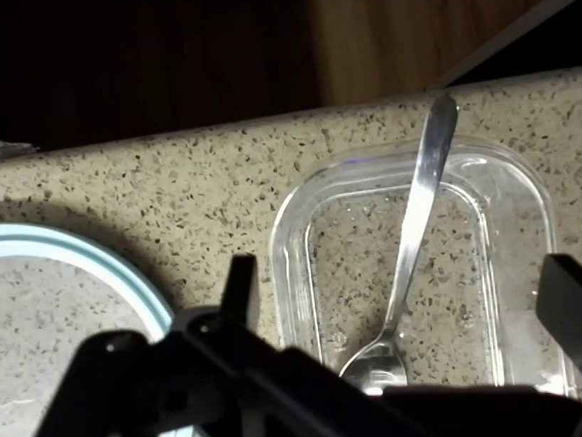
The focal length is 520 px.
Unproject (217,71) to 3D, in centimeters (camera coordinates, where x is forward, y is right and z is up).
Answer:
(109.3, -15.2, 30.6)

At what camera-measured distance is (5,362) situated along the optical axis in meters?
0.289

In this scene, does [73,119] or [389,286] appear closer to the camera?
[389,286]

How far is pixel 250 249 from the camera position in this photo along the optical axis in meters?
0.288

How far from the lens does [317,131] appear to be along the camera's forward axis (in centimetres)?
28.5

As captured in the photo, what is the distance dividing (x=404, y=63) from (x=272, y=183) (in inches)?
35.49

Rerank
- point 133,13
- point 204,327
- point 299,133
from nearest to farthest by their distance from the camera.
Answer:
1. point 204,327
2. point 299,133
3. point 133,13

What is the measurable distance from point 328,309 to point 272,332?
3.4 cm

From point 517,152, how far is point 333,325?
0.140 metres

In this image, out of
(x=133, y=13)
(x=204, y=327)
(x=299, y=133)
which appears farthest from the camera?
(x=133, y=13)

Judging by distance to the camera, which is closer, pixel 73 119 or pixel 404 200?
pixel 404 200

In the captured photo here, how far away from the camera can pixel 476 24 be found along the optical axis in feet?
3.568

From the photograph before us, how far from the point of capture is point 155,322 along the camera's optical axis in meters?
0.278

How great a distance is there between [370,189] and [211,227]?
8.9 centimetres

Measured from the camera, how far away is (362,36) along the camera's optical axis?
1.089 meters

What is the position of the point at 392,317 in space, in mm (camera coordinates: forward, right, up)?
(285, 56, -54)

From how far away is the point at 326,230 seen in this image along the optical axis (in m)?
0.287

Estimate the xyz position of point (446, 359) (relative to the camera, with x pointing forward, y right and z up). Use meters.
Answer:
(0.292, 0.088, -0.080)

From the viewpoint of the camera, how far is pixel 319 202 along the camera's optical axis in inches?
11.27

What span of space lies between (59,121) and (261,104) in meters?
0.417

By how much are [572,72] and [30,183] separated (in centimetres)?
30.4

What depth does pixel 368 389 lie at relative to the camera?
29.1 centimetres

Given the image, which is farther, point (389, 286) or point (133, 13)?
point (133, 13)
